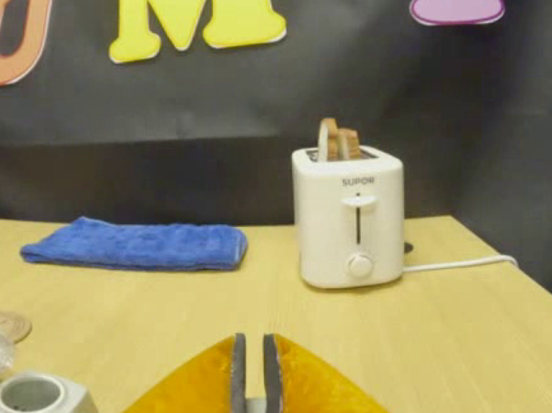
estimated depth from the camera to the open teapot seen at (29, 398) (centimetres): 21.2
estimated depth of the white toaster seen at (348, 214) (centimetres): 46.5
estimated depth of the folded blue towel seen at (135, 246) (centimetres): 63.4
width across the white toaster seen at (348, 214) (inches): 5.0
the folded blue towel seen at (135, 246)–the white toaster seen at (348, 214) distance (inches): 13.5
